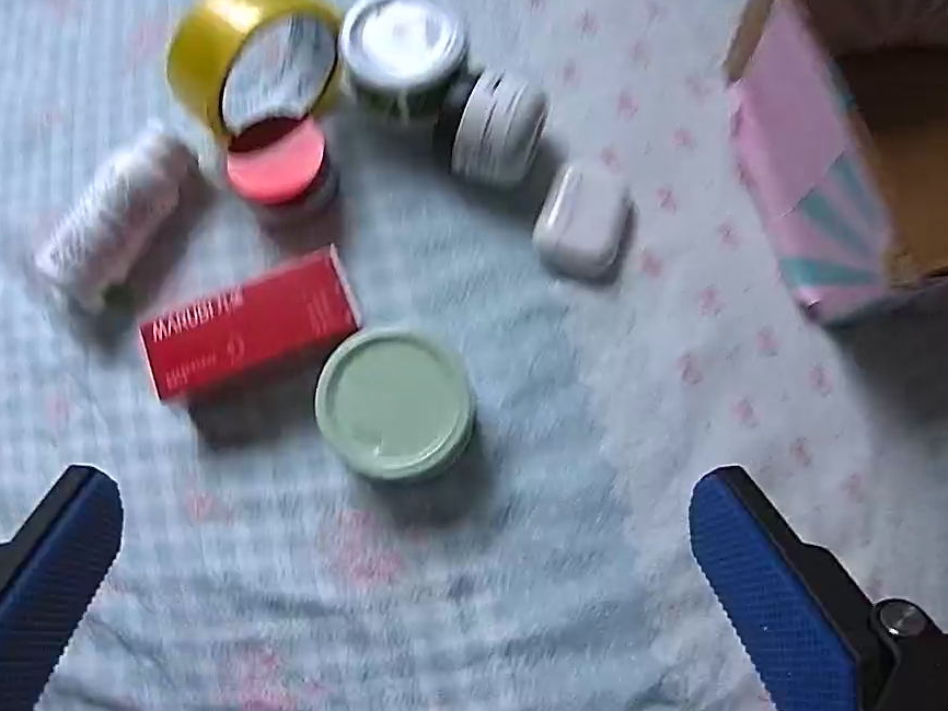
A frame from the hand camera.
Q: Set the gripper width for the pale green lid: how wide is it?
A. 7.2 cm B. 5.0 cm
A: A. 7.2 cm
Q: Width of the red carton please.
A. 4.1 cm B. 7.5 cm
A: A. 4.1 cm
